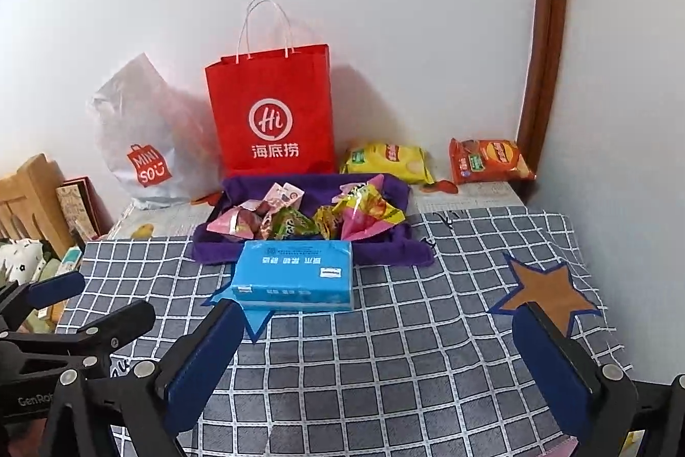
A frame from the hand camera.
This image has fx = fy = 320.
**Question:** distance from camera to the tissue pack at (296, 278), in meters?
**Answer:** 0.376

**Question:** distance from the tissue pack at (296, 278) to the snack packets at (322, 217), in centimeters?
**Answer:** 13.0

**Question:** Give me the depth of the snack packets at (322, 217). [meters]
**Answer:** 0.482

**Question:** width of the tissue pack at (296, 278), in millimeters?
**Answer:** 94

